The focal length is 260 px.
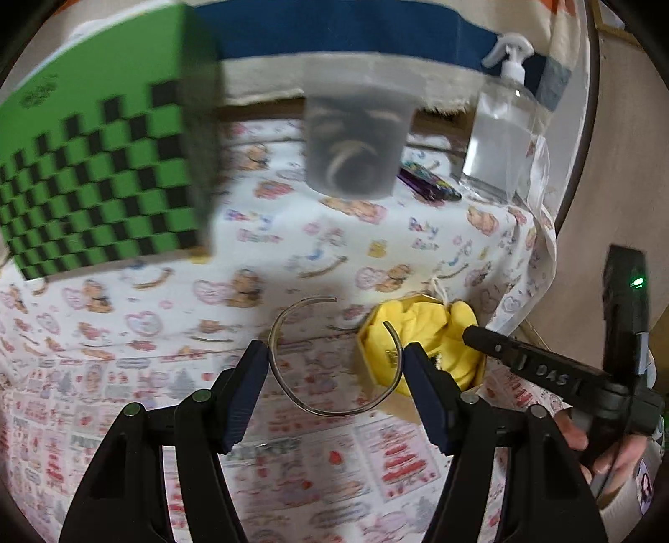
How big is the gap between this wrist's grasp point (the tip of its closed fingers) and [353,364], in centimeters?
12.5

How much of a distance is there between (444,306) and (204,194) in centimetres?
23.3

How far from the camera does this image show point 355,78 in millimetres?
124

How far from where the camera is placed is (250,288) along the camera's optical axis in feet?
0.617

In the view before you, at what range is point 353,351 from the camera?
254 mm

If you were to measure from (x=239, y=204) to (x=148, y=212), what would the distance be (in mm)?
71

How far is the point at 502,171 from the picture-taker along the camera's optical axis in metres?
0.234

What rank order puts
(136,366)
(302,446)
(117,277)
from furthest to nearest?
(136,366) → (302,446) → (117,277)

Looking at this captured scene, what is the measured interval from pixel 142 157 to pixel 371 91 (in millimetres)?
139

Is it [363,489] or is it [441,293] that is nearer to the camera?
[363,489]

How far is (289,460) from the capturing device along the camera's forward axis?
0.163 m

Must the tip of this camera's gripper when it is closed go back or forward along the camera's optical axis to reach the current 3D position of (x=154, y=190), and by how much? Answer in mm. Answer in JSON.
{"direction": "back", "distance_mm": 31}

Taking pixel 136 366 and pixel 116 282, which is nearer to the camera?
pixel 116 282

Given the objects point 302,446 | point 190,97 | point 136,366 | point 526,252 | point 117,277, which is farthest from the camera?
point 526,252

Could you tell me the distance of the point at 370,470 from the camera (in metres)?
0.161

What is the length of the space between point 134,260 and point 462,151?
1.241ft

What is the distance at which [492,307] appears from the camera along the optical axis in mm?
282

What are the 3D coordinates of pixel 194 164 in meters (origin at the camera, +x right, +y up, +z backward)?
(-0.073, 0.060, -0.111)

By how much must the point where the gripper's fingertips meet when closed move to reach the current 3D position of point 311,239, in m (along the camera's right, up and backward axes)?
(-0.015, 0.063, -0.049)

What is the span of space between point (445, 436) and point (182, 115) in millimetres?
160

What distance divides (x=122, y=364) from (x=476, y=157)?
1.473 feet

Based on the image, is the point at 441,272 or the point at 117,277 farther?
the point at 441,272

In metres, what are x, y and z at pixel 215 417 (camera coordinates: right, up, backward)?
(-0.038, -0.045, -0.068)

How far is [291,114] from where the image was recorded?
0.729 ft

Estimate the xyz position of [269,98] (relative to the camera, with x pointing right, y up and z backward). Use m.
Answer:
(-0.058, 0.164, -0.186)

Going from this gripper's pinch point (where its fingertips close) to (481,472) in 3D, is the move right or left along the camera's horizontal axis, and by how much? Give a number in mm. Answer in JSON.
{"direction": "right", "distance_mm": 38}

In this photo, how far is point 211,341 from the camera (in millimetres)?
219
